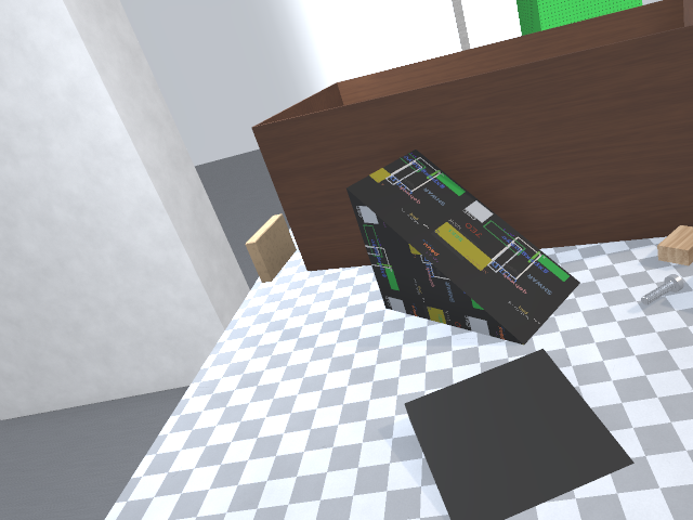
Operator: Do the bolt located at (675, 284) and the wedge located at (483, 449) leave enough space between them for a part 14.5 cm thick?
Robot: No
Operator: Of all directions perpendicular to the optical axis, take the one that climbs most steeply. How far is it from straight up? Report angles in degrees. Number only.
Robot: 23
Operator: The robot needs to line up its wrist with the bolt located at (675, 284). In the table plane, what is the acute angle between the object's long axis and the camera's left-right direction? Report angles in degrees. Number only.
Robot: 22
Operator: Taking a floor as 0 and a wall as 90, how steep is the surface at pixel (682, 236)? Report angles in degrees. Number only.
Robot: 0
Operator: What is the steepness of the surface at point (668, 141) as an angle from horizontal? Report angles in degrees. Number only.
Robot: 90
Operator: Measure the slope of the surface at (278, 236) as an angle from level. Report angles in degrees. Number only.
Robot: 90
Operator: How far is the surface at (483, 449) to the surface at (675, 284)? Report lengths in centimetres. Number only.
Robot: 17.3
